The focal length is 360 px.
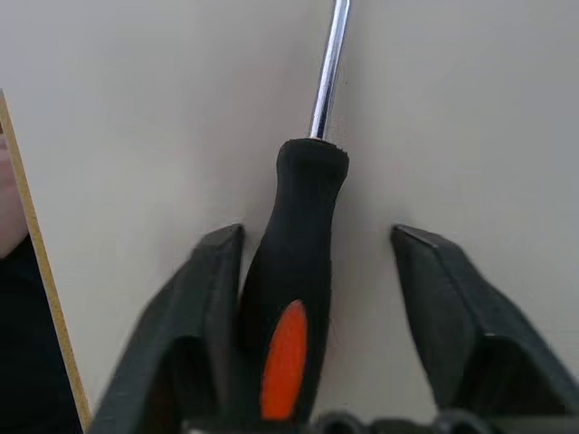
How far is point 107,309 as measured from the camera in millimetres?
100

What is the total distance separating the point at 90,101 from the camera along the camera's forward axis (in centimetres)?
10.4

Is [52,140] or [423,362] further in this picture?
[52,140]

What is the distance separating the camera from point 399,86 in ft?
0.338

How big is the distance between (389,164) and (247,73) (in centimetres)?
4.9

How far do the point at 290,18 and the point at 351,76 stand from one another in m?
0.025

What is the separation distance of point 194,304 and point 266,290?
2.2 cm

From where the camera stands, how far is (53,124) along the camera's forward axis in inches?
4.08

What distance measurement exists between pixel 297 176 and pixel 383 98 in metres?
0.039

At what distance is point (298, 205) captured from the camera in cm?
8.7

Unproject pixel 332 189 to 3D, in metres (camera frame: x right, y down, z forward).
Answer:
(0.011, -0.008, 0.090)

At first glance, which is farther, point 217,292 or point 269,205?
point 269,205

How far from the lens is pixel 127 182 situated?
10.2 centimetres

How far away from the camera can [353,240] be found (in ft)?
0.331

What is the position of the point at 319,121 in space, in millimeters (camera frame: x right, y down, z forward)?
(9, -27, 100)

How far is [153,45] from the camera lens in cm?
10.4

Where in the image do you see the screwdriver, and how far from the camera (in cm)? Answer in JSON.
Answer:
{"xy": [298, 307], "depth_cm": 8.3}
